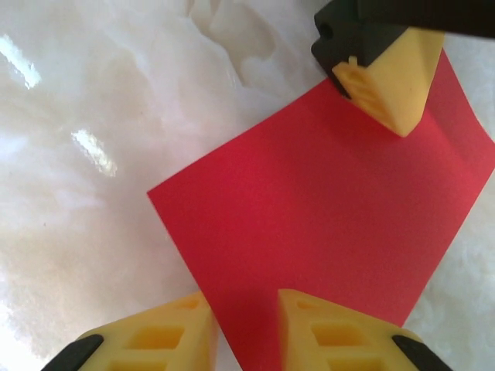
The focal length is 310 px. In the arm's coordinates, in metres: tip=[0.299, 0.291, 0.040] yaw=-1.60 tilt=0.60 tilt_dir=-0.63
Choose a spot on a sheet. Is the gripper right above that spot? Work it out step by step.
Sheet: at (325, 201)
Going straight down, the gripper lands at: (226, 283)
Offset right in the picture ≈ 0.046 m
Offset up in the picture ≈ 0.030 m
Picture right, in the arm's axes = (cos(yaw), sin(yaw)) = (cos(-1.60), sin(-1.60)) = (-0.029, -1.000)
Picture up, in the arm's axes = (-sin(yaw), cos(yaw)) = (1.000, -0.029)
Move = offset right · picture right + offset up · picture up = 0.046 · (-0.029, -1.000) + 0.030 · (1.000, -0.029) = (0.029, -0.047) m
Goal = tip + move = (0.299, 0.291) + (0.029, -0.047) = (0.328, 0.244) m
Length of the move = √(0.029² + (-0.047)²) = 0.055 m
Lined up (within 0.02 m)? 0.055 ≥ 0.02, so no
